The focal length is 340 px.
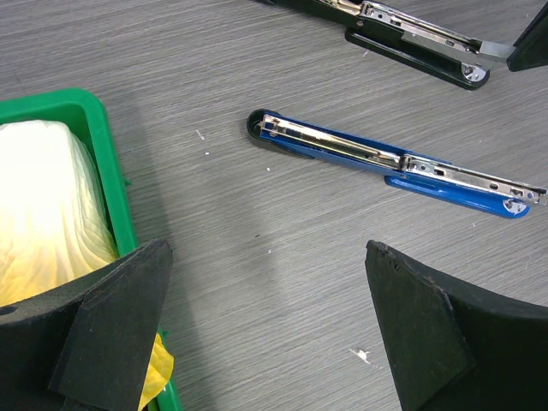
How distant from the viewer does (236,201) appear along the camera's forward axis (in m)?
0.29

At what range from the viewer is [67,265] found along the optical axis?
0.20 m

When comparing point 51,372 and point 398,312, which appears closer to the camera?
point 51,372

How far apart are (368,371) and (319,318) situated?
0.07 metres

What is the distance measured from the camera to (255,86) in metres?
0.31

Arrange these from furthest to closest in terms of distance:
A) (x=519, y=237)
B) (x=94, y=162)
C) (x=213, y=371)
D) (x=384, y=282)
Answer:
1. (x=519, y=237)
2. (x=213, y=371)
3. (x=94, y=162)
4. (x=384, y=282)

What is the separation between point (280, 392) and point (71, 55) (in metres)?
0.34

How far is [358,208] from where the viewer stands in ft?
1.02

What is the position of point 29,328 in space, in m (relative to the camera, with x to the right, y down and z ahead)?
(-0.046, 0.023, 0.062)

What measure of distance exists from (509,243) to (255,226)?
0.25 meters

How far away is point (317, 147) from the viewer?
284 millimetres

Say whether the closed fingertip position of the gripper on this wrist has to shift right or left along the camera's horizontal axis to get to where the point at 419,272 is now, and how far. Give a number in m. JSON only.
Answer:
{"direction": "right", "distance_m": 0.047}

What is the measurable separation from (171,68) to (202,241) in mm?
155

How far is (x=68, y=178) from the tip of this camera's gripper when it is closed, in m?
0.15

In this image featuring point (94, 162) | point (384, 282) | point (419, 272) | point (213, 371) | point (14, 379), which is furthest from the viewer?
point (213, 371)

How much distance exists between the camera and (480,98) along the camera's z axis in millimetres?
342

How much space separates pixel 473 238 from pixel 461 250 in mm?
18

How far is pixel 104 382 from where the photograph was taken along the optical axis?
9.0 centimetres

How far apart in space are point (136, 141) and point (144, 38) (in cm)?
9.3

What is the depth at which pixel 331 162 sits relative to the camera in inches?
11.97

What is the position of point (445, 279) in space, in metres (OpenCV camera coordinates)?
(0.049, 0.021, 0.097)

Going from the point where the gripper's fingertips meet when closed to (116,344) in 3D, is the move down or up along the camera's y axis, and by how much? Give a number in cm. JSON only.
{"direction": "down", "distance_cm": 2.2}

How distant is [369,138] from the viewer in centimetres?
31.8

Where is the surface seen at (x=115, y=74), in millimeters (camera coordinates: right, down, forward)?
(-138, -115, 288)

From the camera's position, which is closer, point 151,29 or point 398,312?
point 398,312

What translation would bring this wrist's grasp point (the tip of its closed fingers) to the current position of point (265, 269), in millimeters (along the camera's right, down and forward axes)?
(-5, 36, 144)
